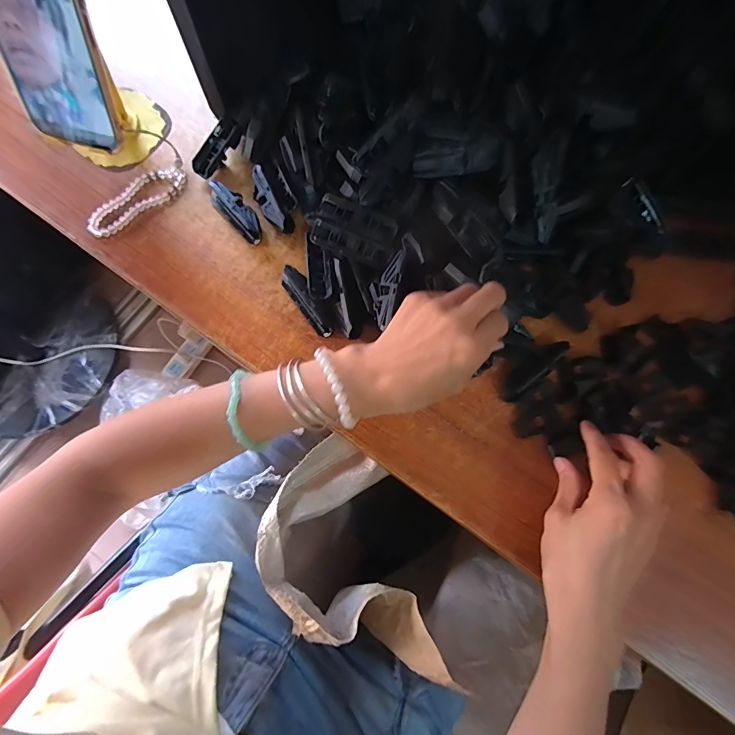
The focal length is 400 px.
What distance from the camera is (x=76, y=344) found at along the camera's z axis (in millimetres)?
916

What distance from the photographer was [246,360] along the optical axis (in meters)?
0.358

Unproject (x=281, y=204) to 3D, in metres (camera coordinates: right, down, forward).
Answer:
(-0.082, -0.155, 0.380)

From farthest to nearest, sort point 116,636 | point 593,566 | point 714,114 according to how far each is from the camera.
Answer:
point 714,114
point 116,636
point 593,566

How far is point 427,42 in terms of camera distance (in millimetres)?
348

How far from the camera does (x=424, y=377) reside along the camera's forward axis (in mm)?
262

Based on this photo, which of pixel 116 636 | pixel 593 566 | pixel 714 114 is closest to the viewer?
pixel 593 566

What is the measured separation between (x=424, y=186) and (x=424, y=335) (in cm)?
15.4

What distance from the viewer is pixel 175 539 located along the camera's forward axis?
1.402 feet

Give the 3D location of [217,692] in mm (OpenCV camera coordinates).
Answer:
(-113, 244, 300)

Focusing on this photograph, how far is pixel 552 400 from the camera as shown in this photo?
0.346 meters

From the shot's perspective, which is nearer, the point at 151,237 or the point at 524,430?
the point at 524,430

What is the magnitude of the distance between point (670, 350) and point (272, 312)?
35.4 centimetres

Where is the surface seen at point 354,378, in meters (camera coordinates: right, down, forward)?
(-0.009, 0.007, 0.275)

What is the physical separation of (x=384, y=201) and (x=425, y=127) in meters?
0.069

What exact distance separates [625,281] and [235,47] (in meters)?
0.419

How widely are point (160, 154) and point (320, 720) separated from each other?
55.5 centimetres

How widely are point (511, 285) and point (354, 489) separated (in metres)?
0.250

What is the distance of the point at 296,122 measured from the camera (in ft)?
1.186

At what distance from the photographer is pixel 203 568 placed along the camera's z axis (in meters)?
0.398

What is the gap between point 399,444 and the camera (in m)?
0.341

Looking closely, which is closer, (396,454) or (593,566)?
(593,566)
